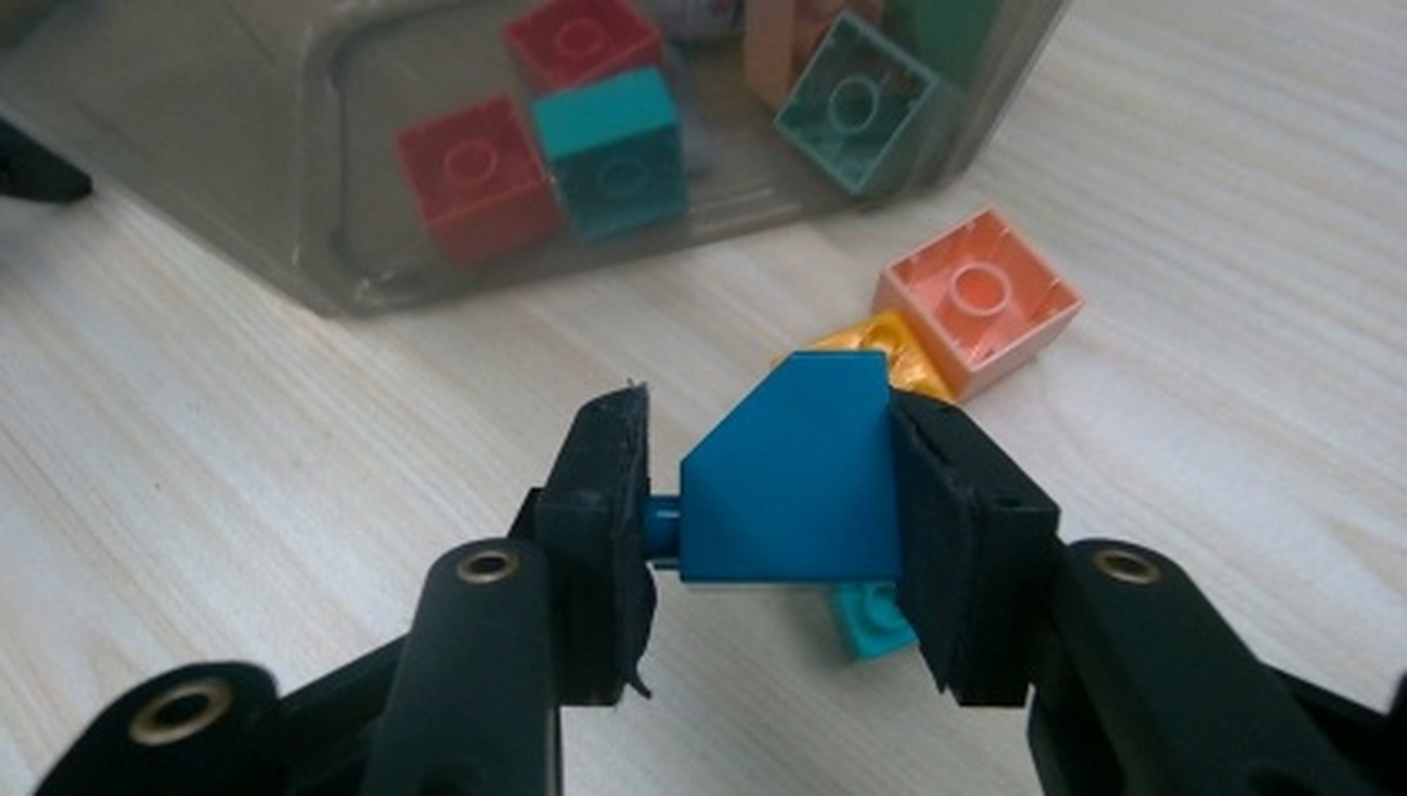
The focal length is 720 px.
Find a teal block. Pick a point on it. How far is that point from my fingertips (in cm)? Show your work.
Where the fingertips would meet: at (759, 439), depth ≈ 11.2 cm
Teal block: at (608, 124), depth ≈ 14.2 cm
Ahead = object depth - fingertip depth = 14.2 - 11.2 = 3.0 cm
Right of the fingertips ≈ -2.7 cm
Down from the fingertips ≈ -6.0 cm
Total distance = √(ahead² + right² + down²) = √(3.0² + (-2.7)² + (-6.0)²) = 7.2 cm
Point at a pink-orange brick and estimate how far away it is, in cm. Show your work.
Position in the image: (980, 293)
Edge pixels: (922, 347), (1030, 248)
Size in the image = √((1030 - 922)² + (347 - 248)²) = 147 px
True size ≈ 3.4 cm
Distance from the camera = focal length · true size / size in the image = 720 · 3.4 / 147 = 16.7 cm
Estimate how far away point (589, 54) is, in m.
0.125
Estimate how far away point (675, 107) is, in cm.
14.4
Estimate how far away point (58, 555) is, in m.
0.173
